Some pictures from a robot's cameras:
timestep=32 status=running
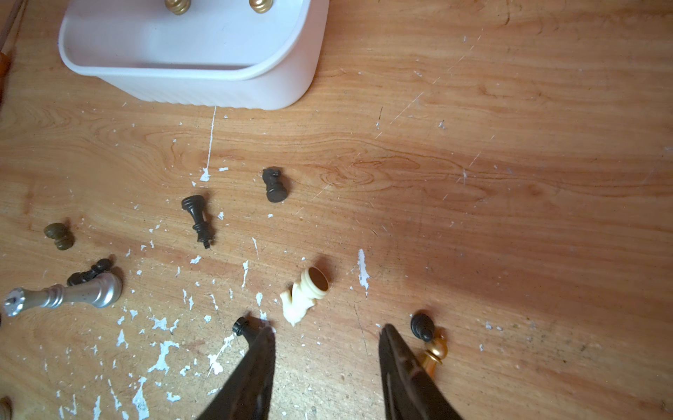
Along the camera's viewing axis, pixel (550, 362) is 15.3 centimeters out.
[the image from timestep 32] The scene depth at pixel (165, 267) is 22.8 centimeters.
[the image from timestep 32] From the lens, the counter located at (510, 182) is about 17.7 centimeters away.
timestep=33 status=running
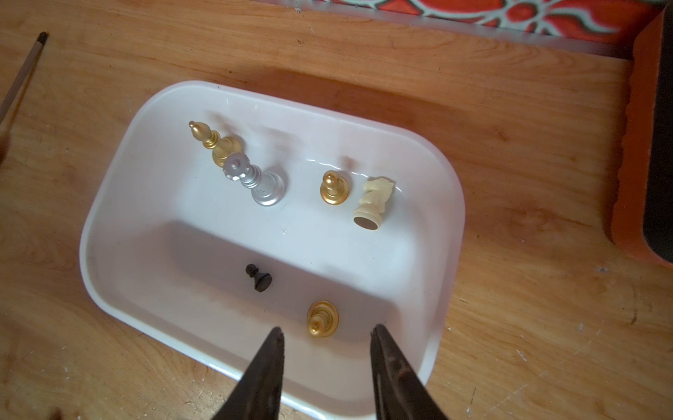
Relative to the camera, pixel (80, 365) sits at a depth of 22.2 centimeters.
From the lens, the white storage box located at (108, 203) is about 17.9 centimeters away.
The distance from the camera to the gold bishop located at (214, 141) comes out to 20.6 centimeters.
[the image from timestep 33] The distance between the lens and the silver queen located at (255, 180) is 18.0 centimeters.
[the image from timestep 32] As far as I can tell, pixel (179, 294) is 21.9 centimeters from the camera.
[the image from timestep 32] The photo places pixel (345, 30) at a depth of 23.2 centimeters.
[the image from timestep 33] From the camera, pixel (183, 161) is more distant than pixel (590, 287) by 5.3 centimeters.
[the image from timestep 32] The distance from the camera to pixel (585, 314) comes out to 15.3 centimeters.
